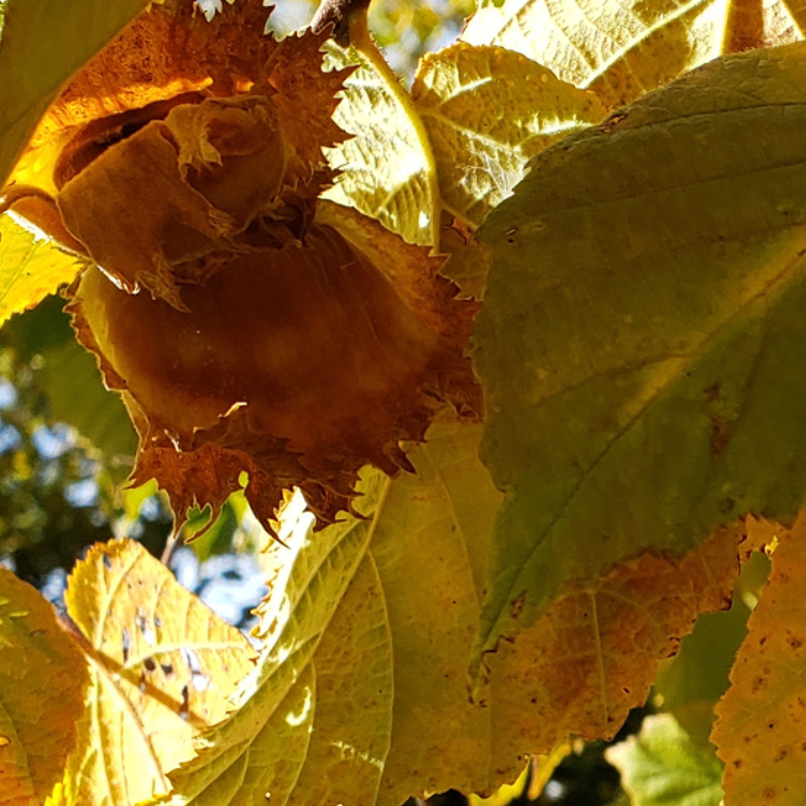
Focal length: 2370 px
[INFO] depth at the hazelnut in husk at x=240, y=264 (cm): 21.9
[INFO] the point at x=749, y=307 observed depth (cm): 19.8
[INFO] farthest of the point at x=558, y=569 and the point at x=288, y=476: point at x=288, y=476
[INFO] 3D distance between the point at x=288, y=476 and the hazelnut in husk at x=240, y=264 (cm): 2.0
